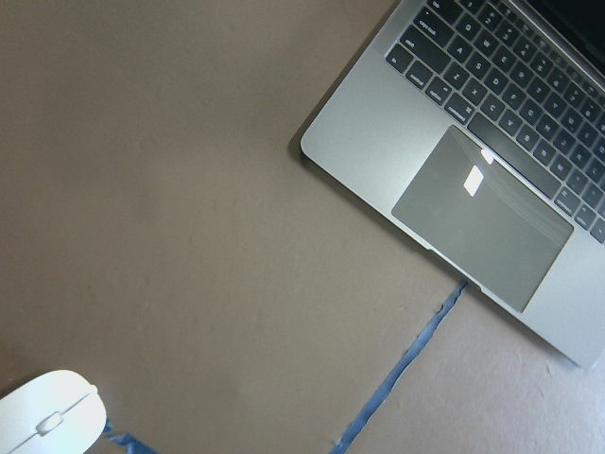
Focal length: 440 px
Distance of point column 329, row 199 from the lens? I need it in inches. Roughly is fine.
It's roughly 13 in from the lens.

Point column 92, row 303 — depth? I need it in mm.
Roughly 290 mm.

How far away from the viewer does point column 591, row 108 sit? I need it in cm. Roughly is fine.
It's 36 cm away.

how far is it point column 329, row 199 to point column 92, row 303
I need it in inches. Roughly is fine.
7 in or so.

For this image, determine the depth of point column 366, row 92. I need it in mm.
Point column 366, row 92 sits about 325 mm away.

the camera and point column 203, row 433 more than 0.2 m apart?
Yep.

